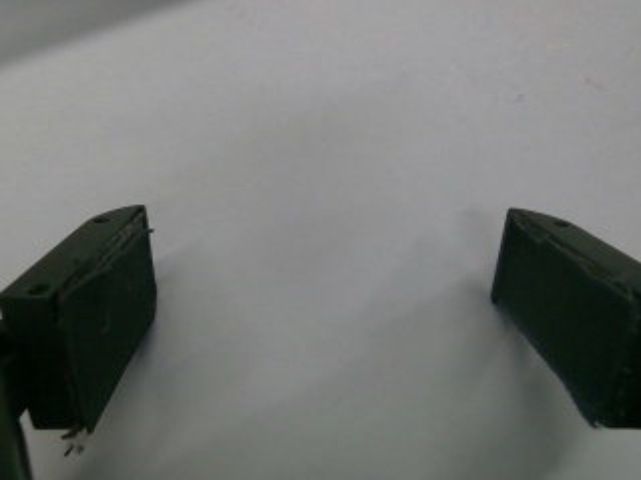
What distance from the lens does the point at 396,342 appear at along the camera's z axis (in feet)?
0.332

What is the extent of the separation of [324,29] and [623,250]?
0.364ft

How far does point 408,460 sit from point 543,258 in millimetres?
49

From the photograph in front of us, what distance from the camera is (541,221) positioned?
0.281ft

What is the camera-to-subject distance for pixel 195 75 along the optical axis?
0.439 ft

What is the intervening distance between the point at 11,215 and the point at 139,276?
52 mm

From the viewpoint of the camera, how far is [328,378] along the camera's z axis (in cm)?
9.6

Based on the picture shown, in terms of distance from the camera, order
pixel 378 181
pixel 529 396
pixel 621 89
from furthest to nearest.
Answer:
1. pixel 621 89
2. pixel 378 181
3. pixel 529 396

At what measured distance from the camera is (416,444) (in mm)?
92

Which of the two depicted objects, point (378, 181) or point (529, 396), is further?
point (378, 181)

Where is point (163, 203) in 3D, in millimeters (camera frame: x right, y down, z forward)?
(-41, -10, 113)

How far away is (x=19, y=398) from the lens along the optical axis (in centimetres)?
6.1

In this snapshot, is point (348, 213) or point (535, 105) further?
point (535, 105)

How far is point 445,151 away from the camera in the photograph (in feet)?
0.418

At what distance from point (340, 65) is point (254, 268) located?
75 mm

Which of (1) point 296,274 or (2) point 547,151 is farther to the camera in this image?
(2) point 547,151

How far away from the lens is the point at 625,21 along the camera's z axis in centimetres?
16.0

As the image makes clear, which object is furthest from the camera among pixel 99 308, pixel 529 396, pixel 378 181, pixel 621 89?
pixel 621 89

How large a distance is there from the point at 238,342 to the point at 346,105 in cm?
7.7

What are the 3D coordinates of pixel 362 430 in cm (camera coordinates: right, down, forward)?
(0.9, 4.0, 9.2)

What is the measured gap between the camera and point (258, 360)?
97 millimetres

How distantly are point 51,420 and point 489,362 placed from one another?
3.44 inches

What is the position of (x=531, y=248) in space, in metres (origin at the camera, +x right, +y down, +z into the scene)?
(0.039, 0.001, 0.084)
